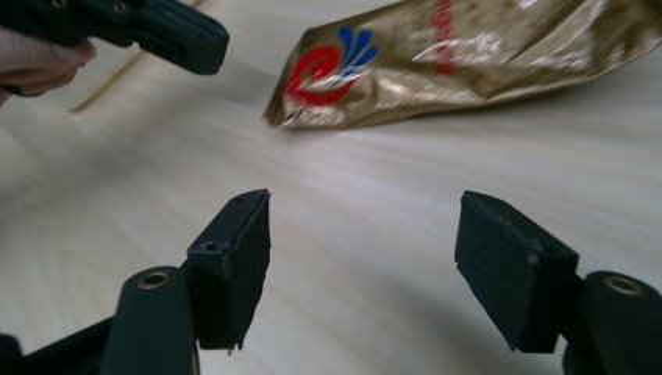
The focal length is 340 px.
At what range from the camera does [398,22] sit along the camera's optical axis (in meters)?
0.193

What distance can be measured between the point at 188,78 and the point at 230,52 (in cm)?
4.3

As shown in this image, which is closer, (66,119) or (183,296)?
(183,296)

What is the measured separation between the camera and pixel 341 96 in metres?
0.191

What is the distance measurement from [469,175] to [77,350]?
14.8 cm

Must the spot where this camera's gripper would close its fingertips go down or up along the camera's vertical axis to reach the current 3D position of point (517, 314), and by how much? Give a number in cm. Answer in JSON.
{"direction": "down", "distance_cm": 2.0}

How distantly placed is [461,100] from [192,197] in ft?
0.535

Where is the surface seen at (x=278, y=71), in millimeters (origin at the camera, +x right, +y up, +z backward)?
(-38, 86, -250)

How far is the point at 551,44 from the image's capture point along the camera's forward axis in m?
0.150

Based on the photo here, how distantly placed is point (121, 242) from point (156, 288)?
17.7 cm

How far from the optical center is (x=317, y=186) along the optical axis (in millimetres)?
181

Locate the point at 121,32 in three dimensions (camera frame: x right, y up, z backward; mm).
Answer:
(-103, 76, -165)

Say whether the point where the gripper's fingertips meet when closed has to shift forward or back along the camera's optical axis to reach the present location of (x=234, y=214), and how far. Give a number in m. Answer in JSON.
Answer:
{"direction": "back", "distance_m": 0.029}

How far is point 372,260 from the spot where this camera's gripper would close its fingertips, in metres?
0.046

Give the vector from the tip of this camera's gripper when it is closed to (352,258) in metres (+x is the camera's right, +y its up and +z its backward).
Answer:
(0.001, -0.026, -0.041)

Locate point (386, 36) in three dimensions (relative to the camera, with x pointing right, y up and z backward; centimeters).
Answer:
(3.2, 8.5, -19.1)

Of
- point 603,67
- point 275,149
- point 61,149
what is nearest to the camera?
point 603,67

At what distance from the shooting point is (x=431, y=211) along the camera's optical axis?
152 millimetres

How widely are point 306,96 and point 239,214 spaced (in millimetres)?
130

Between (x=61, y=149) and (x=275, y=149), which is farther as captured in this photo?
(x=61, y=149)

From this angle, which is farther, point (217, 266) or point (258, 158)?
point (258, 158)

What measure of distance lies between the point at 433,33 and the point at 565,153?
0.291 feet

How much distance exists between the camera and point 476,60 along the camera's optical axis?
164mm

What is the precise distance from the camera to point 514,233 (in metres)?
0.073

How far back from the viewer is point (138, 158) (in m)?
0.254

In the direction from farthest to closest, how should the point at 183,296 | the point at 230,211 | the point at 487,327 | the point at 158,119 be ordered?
the point at 158,119 > the point at 487,327 > the point at 230,211 > the point at 183,296

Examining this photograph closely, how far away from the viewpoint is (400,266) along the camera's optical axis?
0.472 ft
